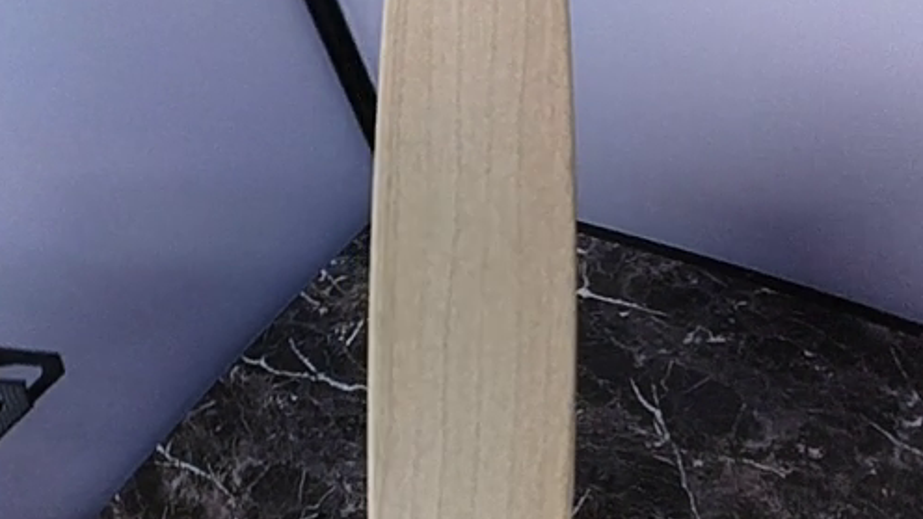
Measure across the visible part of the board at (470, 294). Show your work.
Actual size ≈ 2.4 cm
Endpoints: (371, 294), (574, 294)
Apparent size = 574 − 371 = 203 px
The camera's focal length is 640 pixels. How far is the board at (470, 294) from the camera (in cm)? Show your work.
Depth = focal length × actual size / apparent size = 640 × 2.4 / 203 = 7.6 cm
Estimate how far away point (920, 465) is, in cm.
45.3
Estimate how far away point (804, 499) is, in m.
0.474
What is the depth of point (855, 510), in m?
0.451
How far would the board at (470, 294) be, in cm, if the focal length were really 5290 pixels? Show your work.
Depth = focal length × actual size / apparent size = 5290 × 2.4 / 203 = 62.5 cm
